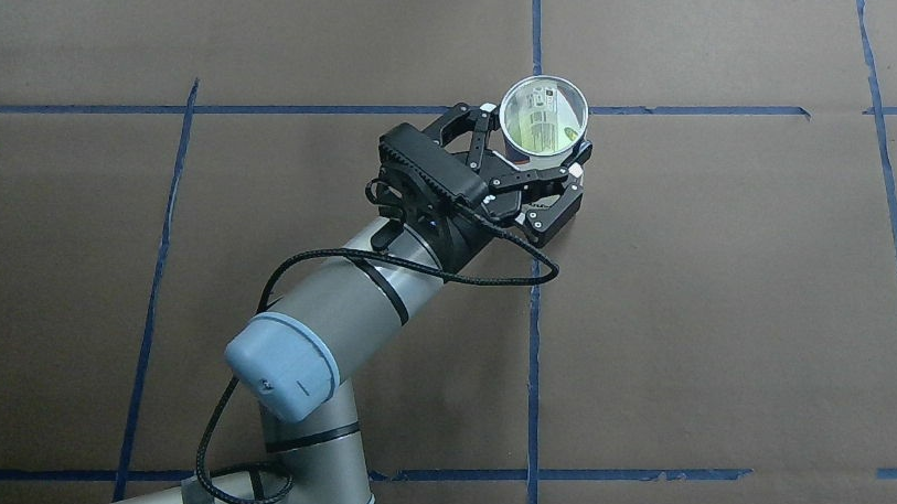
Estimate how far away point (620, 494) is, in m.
0.749
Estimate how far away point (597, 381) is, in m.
0.789
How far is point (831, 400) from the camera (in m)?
0.786
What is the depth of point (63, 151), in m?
0.872
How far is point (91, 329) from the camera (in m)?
0.802
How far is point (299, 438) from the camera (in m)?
0.604
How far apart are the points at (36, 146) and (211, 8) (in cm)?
25.0
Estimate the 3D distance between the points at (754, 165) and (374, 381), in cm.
47.5
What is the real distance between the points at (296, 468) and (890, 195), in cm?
66.8
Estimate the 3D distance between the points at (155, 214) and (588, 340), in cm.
49.5
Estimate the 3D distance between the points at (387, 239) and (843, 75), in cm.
61.0
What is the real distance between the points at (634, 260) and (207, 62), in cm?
55.3
